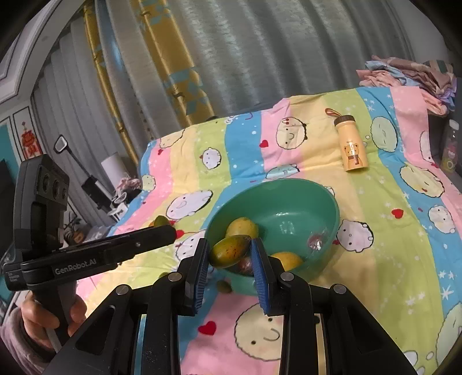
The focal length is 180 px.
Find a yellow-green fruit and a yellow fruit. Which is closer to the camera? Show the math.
Yellow-green fruit: pixel (231, 249), depth ≈ 11.1 cm
Yellow fruit: pixel (289, 259), depth ≈ 21.1 cm
Comparison: 11.1 < 21.1
Closer to the camera: yellow-green fruit
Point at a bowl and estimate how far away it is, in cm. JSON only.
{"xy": [289, 210], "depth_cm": 33.3}
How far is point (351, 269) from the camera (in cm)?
19.5
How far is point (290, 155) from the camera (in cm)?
48.1
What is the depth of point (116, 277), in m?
0.362
